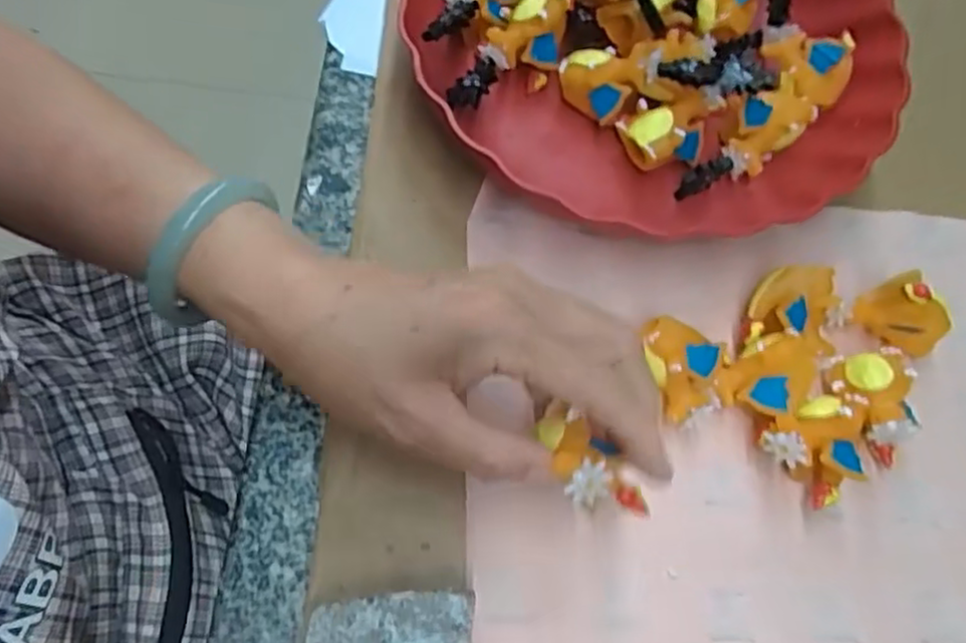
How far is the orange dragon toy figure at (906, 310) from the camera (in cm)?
31.6
